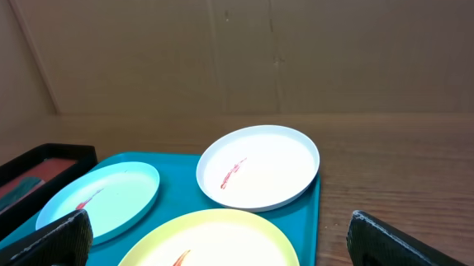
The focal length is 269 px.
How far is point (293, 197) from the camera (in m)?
0.34
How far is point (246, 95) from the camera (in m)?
0.66
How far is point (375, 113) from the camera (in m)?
0.55
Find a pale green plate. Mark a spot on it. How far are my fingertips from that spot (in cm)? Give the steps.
Where the fingertips would meet: at (217, 224), depth ≈ 9.5 cm
Pale green plate: at (213, 247), depth ≈ 30.6 cm
Forward = object depth - fingertip depth = 30.6 - 9.5 = 21.1 cm
Right of the fingertips ≈ -0.5 cm
Down from the fingertips ≈ 10.4 cm
Straight-line distance = √(forward² + right² + down²) = √(21.1² + (-0.5)² + 10.4²) = 23.5 cm
